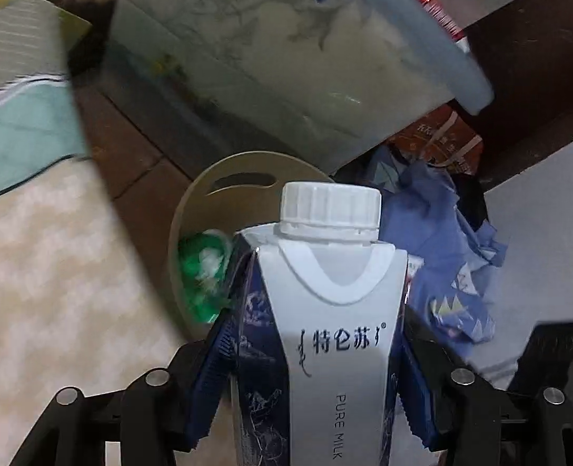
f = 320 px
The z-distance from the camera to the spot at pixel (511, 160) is 0.87 m.
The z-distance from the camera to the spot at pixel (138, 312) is 0.16 m.
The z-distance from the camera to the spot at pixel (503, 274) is 0.71 m.
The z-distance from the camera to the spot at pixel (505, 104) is 0.85 m.
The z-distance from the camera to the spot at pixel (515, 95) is 0.81 m.
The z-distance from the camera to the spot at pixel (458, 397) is 0.07 m.
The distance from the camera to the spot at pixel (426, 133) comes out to 0.92 m.
